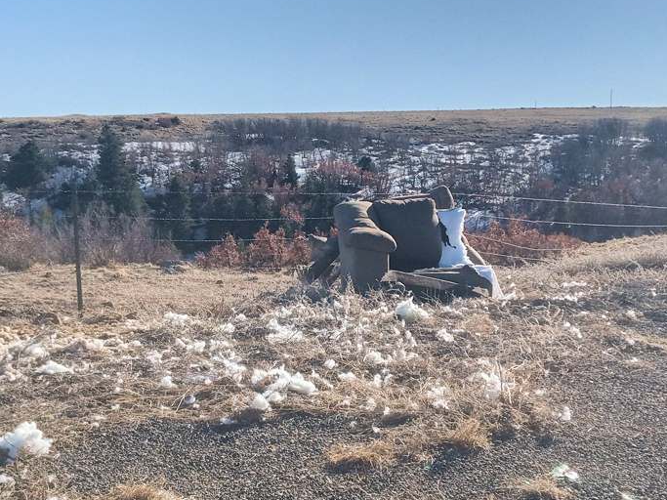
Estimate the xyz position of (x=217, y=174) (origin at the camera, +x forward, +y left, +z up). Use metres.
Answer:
(31.19, 5.94, 3.87)

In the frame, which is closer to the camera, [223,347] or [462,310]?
[223,347]

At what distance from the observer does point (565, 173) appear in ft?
108

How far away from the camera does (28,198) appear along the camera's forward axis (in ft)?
89.0

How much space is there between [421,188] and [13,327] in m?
25.3

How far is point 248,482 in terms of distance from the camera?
2.62 m

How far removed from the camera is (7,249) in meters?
10.4

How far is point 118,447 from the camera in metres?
2.95

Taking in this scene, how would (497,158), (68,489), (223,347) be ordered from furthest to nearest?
(497,158) → (223,347) → (68,489)

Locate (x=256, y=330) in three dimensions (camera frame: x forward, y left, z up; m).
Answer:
(4.72, 0.60, -0.62)

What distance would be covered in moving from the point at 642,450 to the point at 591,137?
1528 inches

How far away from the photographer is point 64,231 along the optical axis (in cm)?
1563

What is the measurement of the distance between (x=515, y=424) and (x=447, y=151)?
36.0m

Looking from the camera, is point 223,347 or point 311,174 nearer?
point 223,347

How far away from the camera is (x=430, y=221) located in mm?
6928

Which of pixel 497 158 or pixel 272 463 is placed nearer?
pixel 272 463

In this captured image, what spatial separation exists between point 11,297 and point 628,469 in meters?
6.01

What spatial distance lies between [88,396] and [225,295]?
3.00m

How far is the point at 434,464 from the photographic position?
275cm

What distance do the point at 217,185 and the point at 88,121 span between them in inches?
1006

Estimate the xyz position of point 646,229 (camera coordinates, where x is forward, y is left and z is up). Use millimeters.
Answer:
(23622, -12004, 809)

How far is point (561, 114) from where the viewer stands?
56693 mm

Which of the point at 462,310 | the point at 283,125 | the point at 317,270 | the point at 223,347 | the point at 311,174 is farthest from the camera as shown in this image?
the point at 283,125
